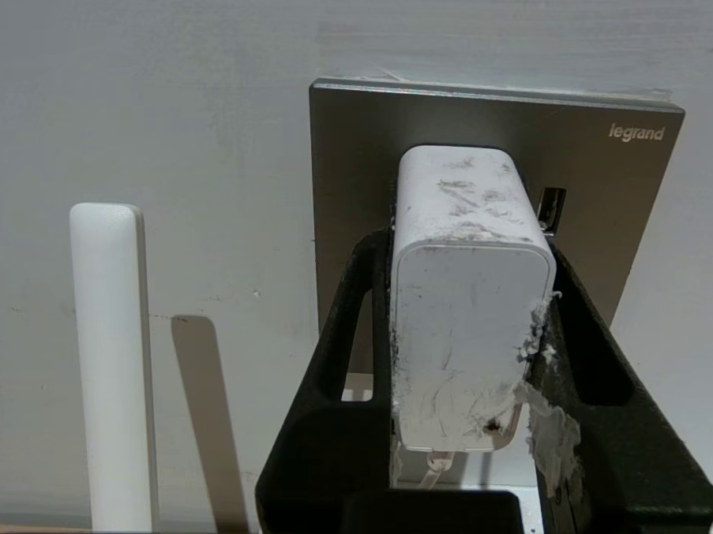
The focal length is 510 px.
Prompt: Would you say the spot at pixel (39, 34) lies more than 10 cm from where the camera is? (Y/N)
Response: Y

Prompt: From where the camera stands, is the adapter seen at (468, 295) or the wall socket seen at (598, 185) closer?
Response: adapter

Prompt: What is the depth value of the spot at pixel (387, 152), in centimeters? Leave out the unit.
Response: 12.3

